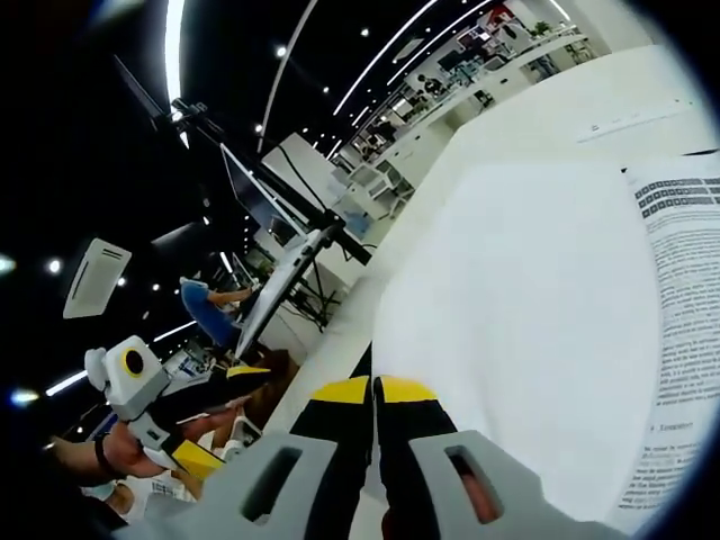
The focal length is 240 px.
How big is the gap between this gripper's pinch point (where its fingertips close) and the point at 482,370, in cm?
8.1

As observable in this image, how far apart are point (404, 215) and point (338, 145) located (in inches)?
209.06

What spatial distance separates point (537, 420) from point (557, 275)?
0.109m

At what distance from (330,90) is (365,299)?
5133 mm

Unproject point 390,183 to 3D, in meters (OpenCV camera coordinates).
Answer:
(0.285, -1.182, 2.908)

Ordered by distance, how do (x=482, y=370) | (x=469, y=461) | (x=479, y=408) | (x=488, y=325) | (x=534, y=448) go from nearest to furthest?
(x=469, y=461)
(x=534, y=448)
(x=479, y=408)
(x=482, y=370)
(x=488, y=325)

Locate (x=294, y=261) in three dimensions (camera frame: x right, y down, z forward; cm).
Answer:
(-12.5, -2.4, 38.5)

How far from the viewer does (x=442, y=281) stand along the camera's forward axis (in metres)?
0.260

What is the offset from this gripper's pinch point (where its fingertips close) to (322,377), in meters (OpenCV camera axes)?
(-0.074, 0.091, 0.205)

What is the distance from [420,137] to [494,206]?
232.0 centimetres

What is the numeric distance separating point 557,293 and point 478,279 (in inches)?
3.50

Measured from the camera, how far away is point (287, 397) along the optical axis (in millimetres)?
375

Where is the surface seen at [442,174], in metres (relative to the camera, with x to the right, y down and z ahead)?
(0.184, -0.251, 0.538)

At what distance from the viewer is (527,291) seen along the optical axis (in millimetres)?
159

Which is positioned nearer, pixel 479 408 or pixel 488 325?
pixel 479 408

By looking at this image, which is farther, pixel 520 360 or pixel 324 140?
pixel 324 140

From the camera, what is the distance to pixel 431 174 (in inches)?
24.32

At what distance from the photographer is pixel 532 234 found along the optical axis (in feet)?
0.618

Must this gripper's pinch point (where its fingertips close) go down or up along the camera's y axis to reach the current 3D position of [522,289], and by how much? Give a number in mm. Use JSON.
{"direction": "up", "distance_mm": 50}

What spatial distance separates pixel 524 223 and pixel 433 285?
0.126 meters

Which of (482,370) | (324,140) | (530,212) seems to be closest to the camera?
(482,370)

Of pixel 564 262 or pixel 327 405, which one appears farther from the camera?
pixel 564 262

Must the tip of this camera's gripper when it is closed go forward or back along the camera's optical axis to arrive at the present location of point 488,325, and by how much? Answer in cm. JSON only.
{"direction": "forward", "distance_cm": 4.7}

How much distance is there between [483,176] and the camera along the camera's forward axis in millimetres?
353

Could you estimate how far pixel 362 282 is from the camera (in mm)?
461

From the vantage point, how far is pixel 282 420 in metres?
0.329

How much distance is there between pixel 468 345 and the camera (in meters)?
0.174
